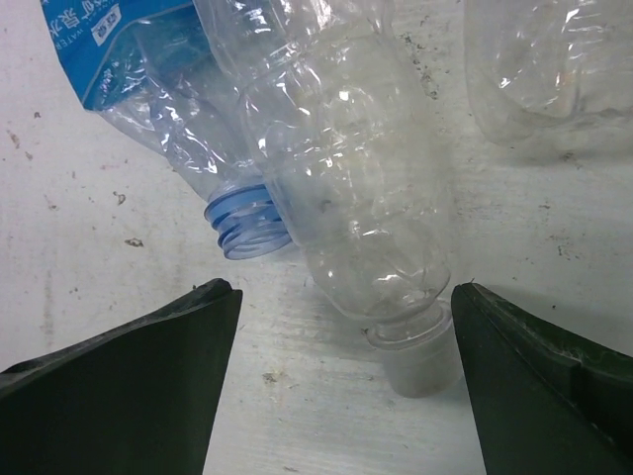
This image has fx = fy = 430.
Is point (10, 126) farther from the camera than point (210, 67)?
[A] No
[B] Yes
B
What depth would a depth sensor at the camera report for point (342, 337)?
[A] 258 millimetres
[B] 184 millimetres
B
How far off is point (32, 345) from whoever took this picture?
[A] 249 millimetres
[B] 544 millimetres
A
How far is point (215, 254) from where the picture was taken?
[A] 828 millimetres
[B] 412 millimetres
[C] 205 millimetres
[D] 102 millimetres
C
